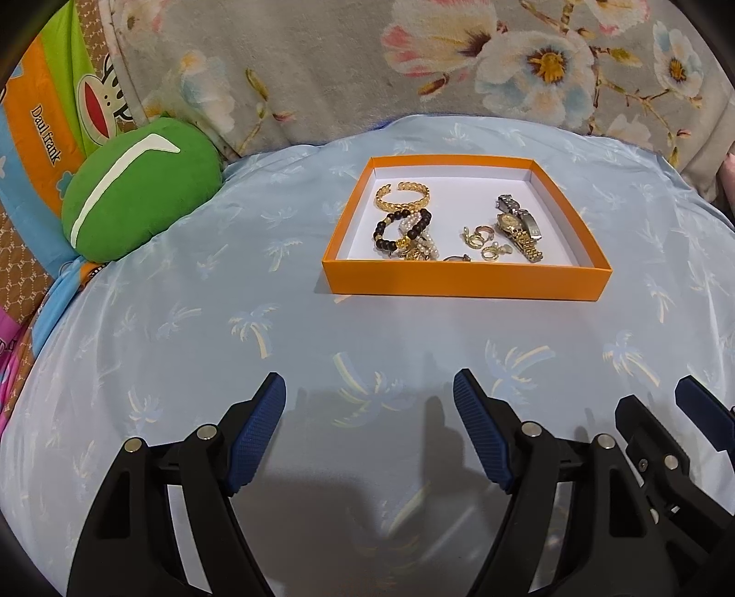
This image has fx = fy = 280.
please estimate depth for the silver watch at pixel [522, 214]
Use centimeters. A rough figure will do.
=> Estimated at 22 cm.
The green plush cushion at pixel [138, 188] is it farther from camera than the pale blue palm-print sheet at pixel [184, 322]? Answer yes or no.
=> Yes.
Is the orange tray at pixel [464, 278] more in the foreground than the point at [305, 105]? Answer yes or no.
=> Yes.
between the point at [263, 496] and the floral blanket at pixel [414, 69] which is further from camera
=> The floral blanket at pixel [414, 69].
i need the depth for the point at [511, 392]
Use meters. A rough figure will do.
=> 0.13 m from the camera.
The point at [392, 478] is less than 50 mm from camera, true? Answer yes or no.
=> No.
